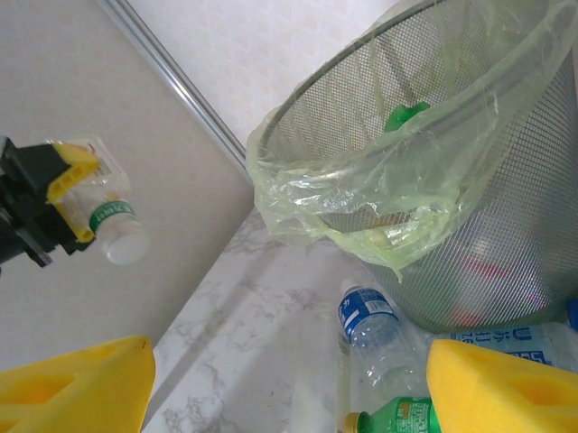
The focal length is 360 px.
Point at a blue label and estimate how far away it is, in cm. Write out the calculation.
Pixel: (364, 302)
Endpoints: (340, 320), (384, 300)
Size in the image = sqrt((384 - 340)^2 + (320 - 300)^2) = 48 px
True size ≈ 6.0 cm
Depth = focal length * true size / size in the image = 360 * 6.0 / 48 = 45.0 cm
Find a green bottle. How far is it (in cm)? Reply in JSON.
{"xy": [406, 414], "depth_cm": 31.1}
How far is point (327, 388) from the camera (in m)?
0.442
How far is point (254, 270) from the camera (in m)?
0.730
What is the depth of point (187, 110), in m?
0.910
